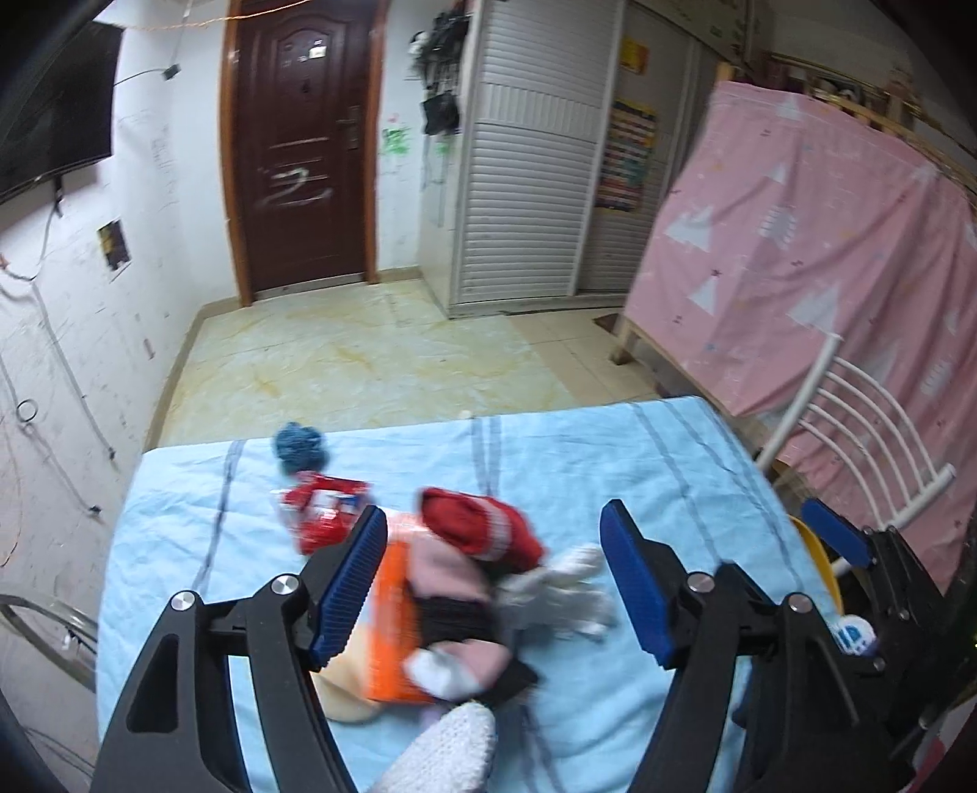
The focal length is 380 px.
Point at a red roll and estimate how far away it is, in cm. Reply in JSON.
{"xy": [483, 528], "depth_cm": 17.0}
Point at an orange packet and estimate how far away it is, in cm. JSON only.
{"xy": [391, 629], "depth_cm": 16.0}
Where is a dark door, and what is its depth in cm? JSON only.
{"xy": [303, 141], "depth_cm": 147.2}
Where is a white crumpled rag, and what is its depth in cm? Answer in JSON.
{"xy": [559, 589], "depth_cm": 18.5}
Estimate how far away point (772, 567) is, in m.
0.230
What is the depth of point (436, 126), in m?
1.276
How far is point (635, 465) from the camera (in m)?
0.298
